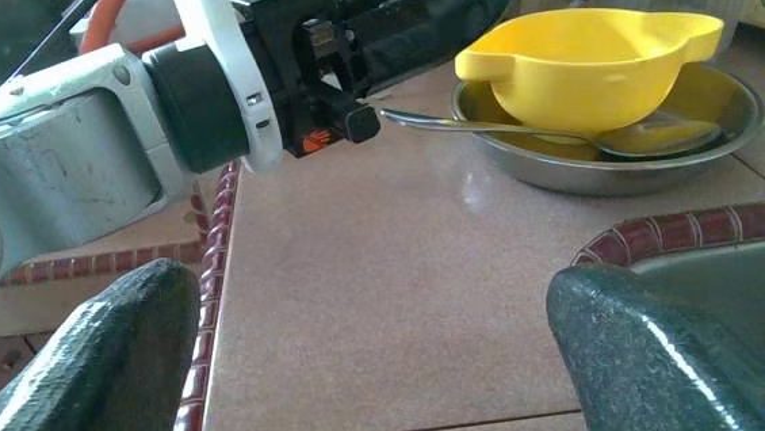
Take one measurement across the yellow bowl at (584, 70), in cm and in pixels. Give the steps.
Actual size ≈ 11.8 cm
Opposite edges: (455, 64), (677, 75)
Apparent size = sqrt((677 - 455)^2 + (75 - 64)^2) = 222 px
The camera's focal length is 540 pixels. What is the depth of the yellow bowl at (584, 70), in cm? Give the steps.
Depth = focal length * actual size / apparent size = 540 * 11.8 / 222 = 28.7 cm
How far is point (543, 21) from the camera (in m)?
0.356
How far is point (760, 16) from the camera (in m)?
0.367
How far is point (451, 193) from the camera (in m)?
0.311
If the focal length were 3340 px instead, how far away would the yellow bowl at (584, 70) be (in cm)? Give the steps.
Depth = focal length * actual size / apparent size = 3340 * 11.8 / 222 = 177.5 cm
